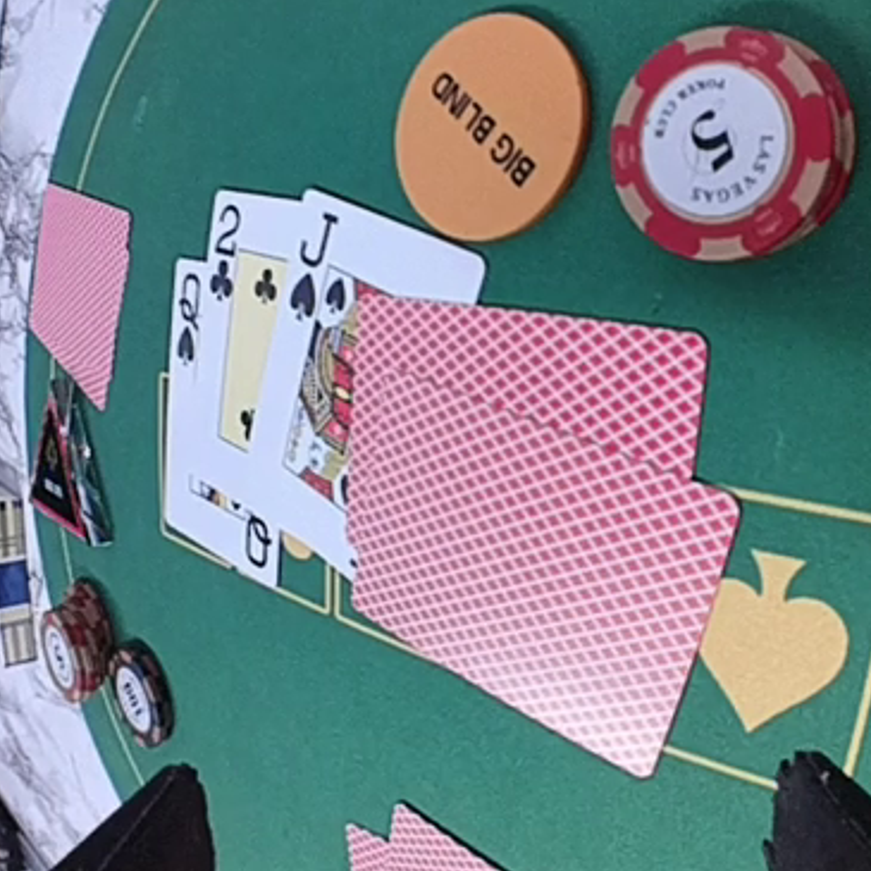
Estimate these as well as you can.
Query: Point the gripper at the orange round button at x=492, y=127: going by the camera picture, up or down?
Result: up
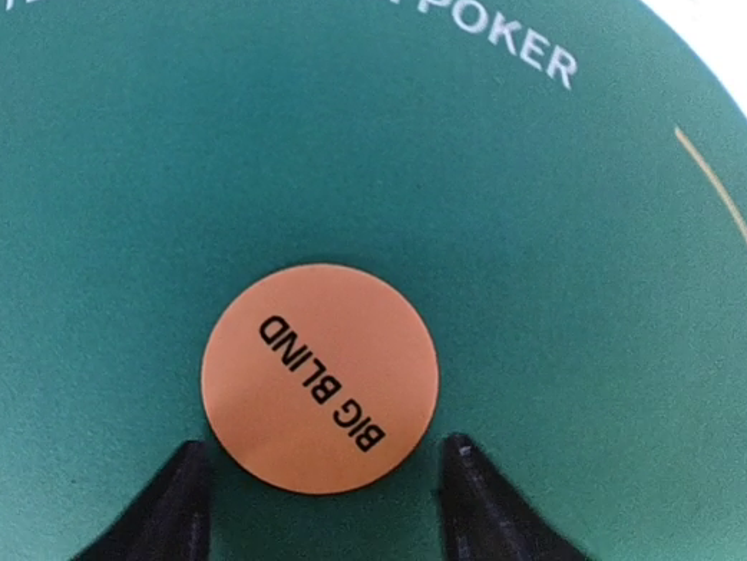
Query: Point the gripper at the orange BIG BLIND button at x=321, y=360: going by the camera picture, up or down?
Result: up
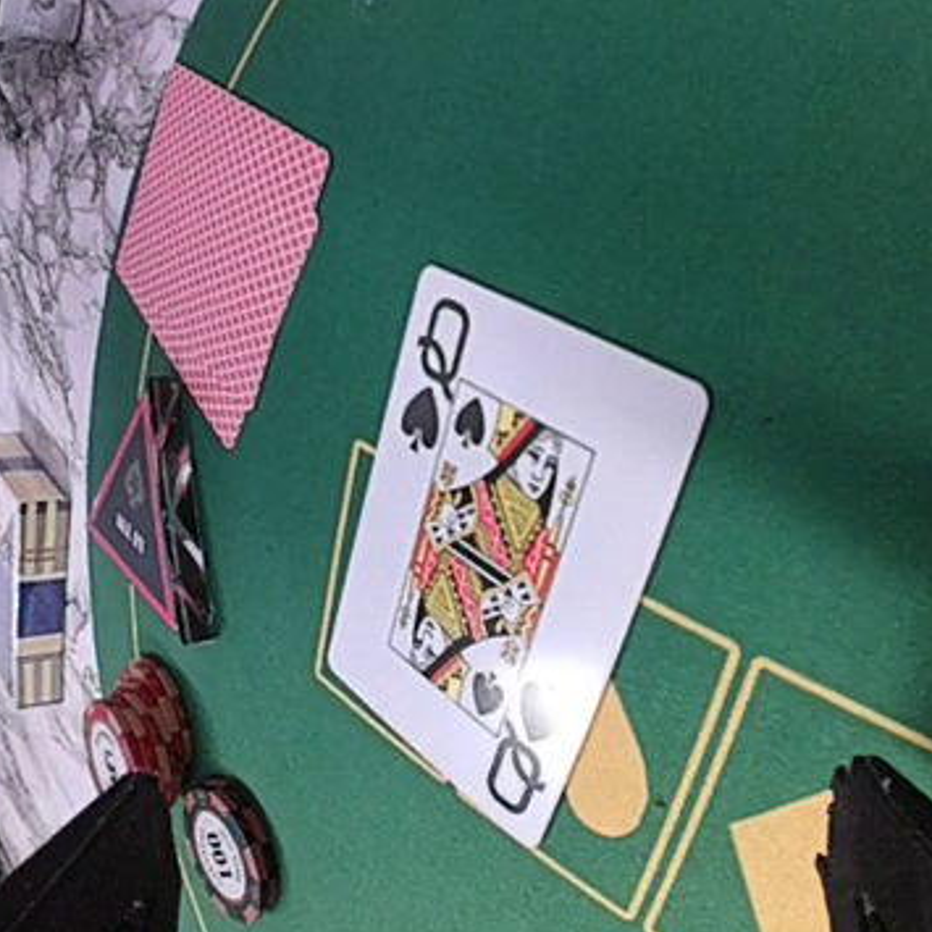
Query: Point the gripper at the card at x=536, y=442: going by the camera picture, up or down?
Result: up
